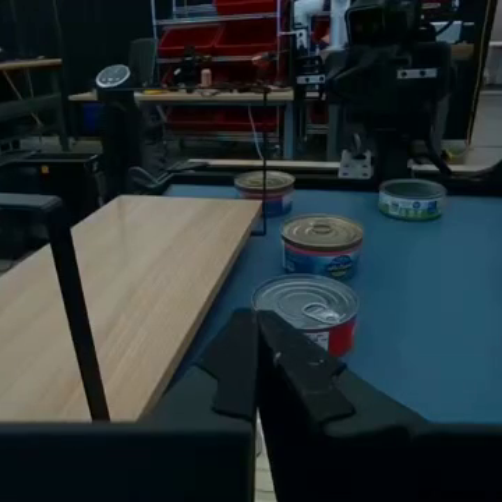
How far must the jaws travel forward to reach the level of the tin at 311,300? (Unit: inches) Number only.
9.2
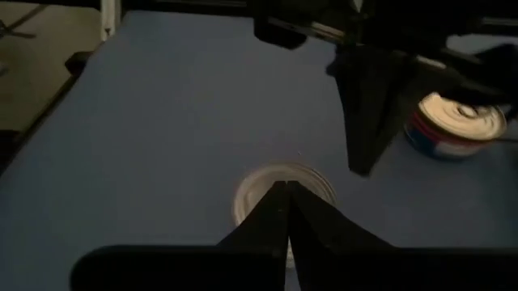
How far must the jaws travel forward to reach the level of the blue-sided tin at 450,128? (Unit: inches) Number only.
6.0
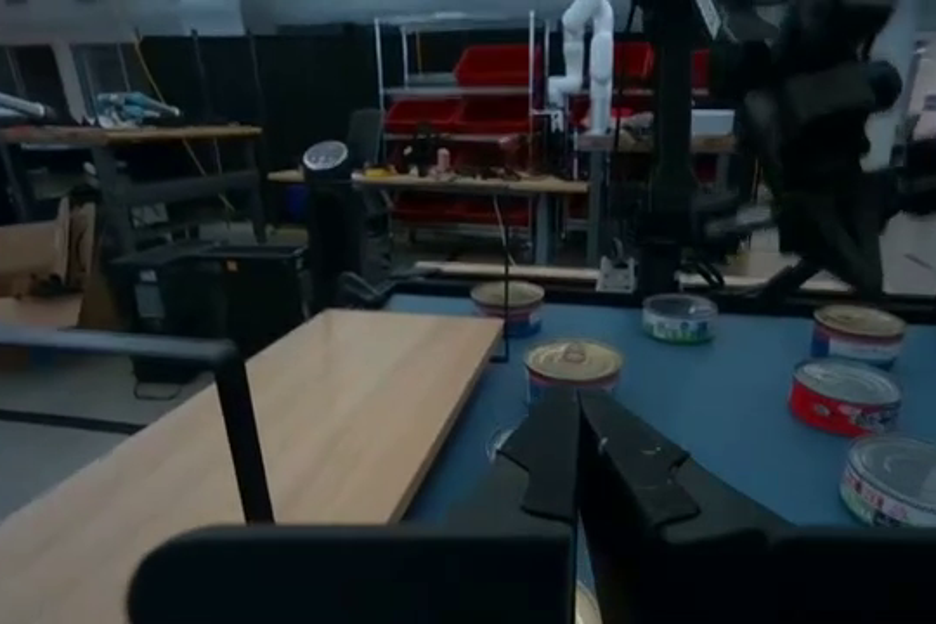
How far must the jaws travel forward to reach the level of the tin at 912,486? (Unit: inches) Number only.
7.1
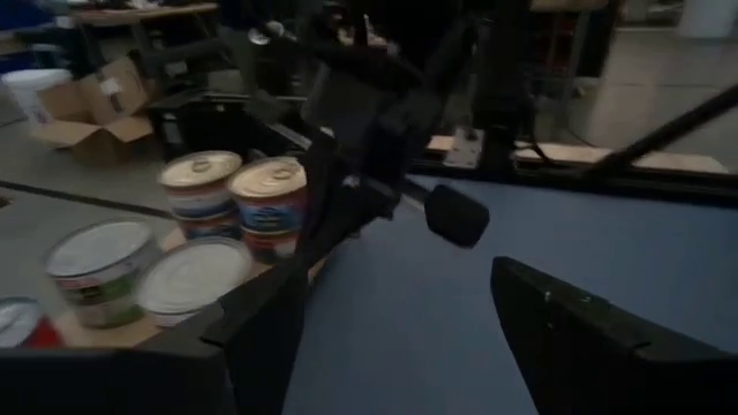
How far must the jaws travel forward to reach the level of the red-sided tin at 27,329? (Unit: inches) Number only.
4.2
